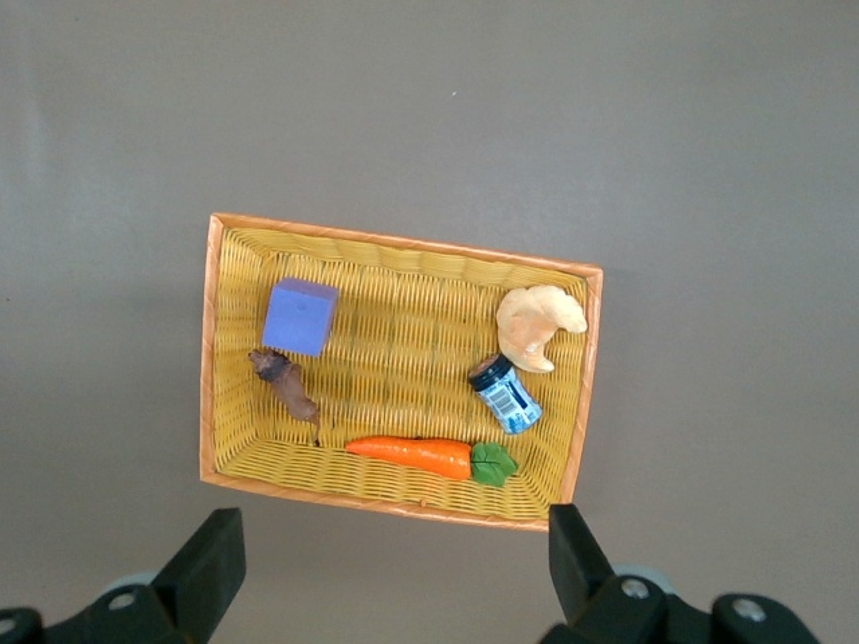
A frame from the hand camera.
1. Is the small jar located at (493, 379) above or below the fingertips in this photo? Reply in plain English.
In the photo, the small jar located at (493, 379) is above the fingertips.
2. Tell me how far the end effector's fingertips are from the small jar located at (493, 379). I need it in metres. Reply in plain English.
0.39m, roughly.
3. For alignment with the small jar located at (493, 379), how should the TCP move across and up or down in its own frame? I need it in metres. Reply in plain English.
The gripper should go 0.08m right and 0.04m down.
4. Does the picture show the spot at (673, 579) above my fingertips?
No.
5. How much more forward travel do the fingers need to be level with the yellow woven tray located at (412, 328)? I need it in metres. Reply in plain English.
About 0.42m.
